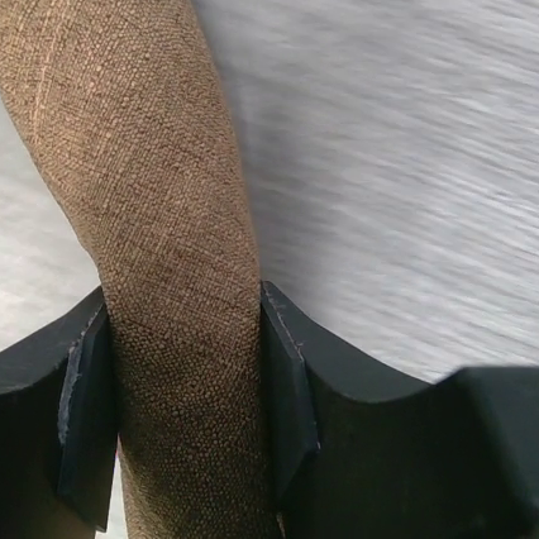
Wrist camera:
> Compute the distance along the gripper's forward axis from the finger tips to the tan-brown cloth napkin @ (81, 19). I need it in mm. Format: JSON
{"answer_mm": 24}
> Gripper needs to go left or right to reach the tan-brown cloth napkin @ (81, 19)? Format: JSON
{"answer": "left"}
